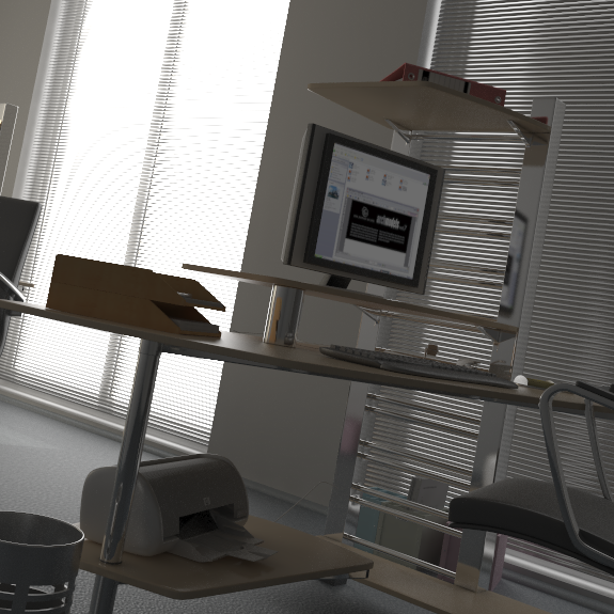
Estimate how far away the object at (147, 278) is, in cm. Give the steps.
Edges: (52, 275), (222, 303)
True span ≈ 37.0 cm
Span in the image = √((222 − 52)² + (303 − 275)²) = 172 px
Focal length ≈ 950 px
Distance from the camera = focal length × true span / span in the image = 950 × 37.0 / 172 = 204.4 cm
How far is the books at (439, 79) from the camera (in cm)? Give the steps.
Edges: (391, 72), (505, 95)
True span ≈ 34.1 cm
Span in the image = √((505 − 391)² + (95 − 72)²) = 116 px
Distance from the camera = focal length × true span / span in the image = 950 × 34.1 / 116 = 279.3 cm
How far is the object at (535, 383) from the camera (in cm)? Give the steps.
Edges: (514, 378), (552, 385)
True span ≈ 10.5 cm
Span in the image = √((552 − 514)² + (385 − 378)²) = 39 px
Distance from the camera = focal length × true span / span in the image = 950 × 10.5 / 39 = 255.8 cm
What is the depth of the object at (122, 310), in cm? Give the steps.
Edges: (49, 296), (217, 326)
True span ≈ 36.5 cm
Span in the image = √((217 − 49)² + (326 − 296)²) = 171 px
Distance from the camera = focal length × true span / span in the image = 950 × 36.5 / 171 = 202.8 cm
